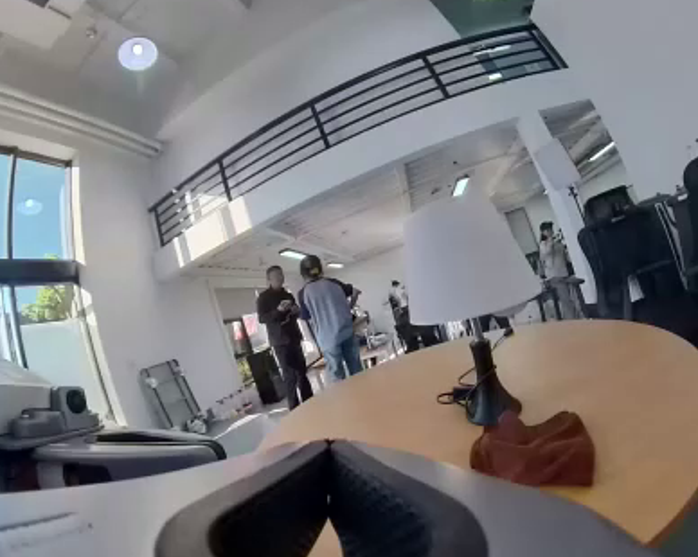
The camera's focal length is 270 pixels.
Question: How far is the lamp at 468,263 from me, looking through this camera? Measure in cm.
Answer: 34 cm.

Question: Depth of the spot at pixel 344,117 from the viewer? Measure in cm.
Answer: 289 cm.

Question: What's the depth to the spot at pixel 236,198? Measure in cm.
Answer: 310 cm.

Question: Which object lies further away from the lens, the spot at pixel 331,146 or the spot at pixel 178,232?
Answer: The spot at pixel 178,232.

